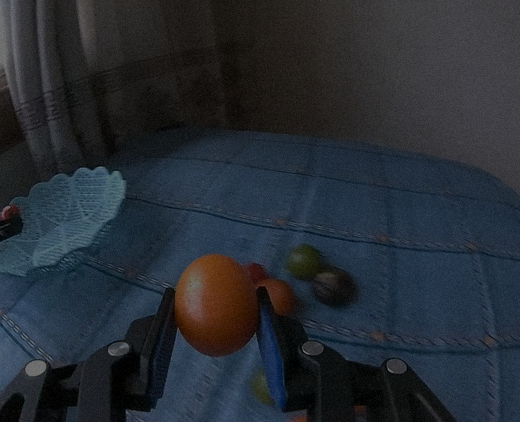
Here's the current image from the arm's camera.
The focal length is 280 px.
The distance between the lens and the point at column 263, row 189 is 39.7 centimeters.
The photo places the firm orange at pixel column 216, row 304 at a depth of 9.8 centimeters.
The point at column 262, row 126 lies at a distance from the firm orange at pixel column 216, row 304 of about 120.6 centimeters.
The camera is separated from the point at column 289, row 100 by 112.6 centimeters.
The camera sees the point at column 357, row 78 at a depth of 98.3 centimeters.
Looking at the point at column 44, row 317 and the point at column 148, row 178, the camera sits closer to the point at column 44, row 317.
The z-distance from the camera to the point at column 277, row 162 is 46.2 centimeters.
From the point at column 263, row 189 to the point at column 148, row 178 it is 18.5 centimeters.
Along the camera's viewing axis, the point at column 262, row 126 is 123.0 centimeters out.
